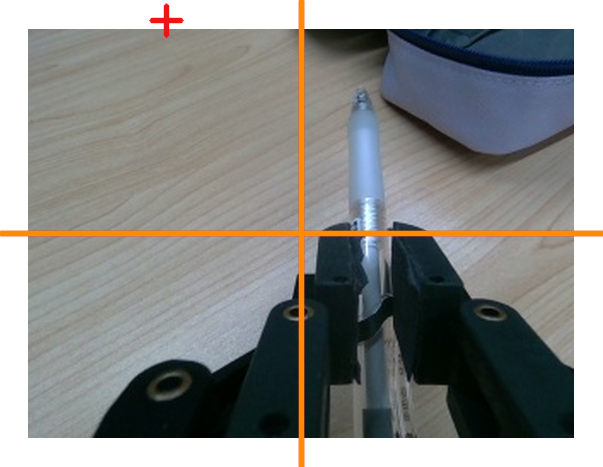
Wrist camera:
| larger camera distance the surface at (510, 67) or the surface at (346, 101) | the surface at (346, 101) |
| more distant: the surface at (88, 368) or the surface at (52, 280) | the surface at (52, 280) |
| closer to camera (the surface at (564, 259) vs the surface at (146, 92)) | the surface at (564, 259) |
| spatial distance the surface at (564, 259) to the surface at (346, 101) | 0.138 meters |
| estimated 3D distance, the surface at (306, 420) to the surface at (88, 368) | 0.123 meters |
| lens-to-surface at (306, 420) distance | 0.048 meters |
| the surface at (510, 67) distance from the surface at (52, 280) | 0.202 meters |
